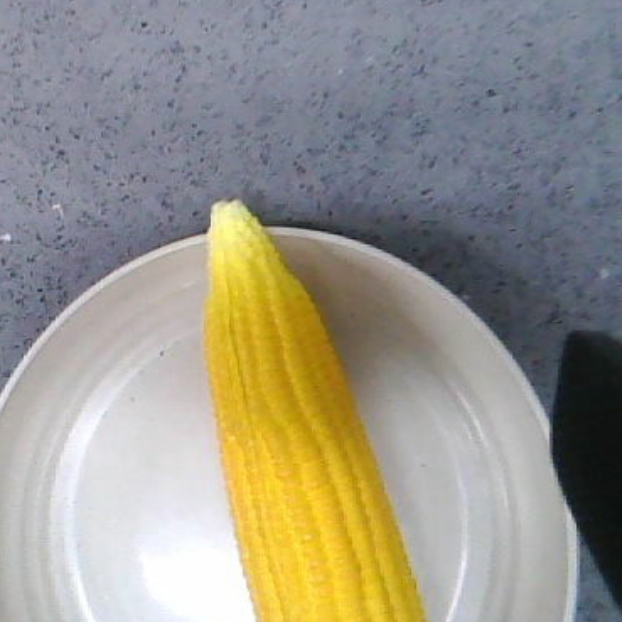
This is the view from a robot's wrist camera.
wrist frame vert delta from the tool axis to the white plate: down by 0.143 m
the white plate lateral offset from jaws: left by 0.054 m
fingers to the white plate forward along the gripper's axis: 0.128 m
